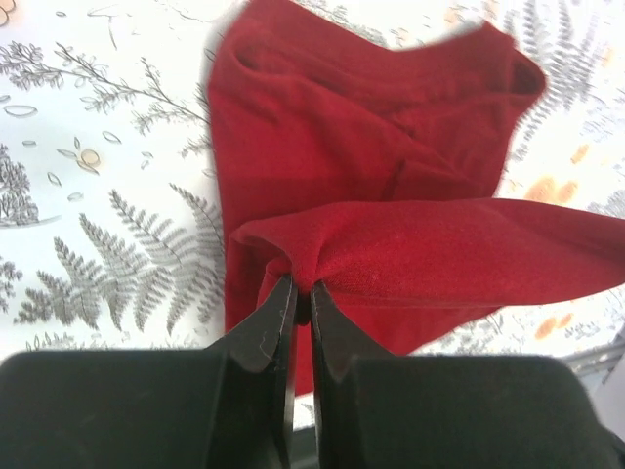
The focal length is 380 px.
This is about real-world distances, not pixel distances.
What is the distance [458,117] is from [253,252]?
0.163 meters

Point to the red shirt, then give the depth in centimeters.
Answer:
(371,167), 24.2 centimeters

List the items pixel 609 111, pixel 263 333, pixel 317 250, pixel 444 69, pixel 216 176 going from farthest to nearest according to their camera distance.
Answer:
pixel 609 111, pixel 444 69, pixel 216 176, pixel 317 250, pixel 263 333

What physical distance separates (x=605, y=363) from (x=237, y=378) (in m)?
0.815

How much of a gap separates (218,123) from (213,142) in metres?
0.010

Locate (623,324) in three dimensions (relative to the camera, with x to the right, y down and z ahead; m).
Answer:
(0.498, 0.136, 0.591)

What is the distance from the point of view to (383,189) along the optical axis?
25.2 centimetres

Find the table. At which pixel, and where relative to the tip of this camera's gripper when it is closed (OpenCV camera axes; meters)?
(98, 195), offset (-0.103, -0.039, 0.042)

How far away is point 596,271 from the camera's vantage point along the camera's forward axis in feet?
0.596

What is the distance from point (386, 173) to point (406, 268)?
0.353ft

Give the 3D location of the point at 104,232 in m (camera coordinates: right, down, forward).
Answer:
(-0.105, -0.003, 0.201)

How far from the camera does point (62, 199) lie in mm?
185

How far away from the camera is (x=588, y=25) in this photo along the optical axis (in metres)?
0.280

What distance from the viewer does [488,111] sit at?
0.858ft

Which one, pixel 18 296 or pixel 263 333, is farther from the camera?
pixel 18 296

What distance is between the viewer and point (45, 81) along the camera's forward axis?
0.162 meters

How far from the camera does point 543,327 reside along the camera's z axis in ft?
1.565

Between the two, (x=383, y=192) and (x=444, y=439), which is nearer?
(x=444, y=439)

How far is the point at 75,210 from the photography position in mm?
190
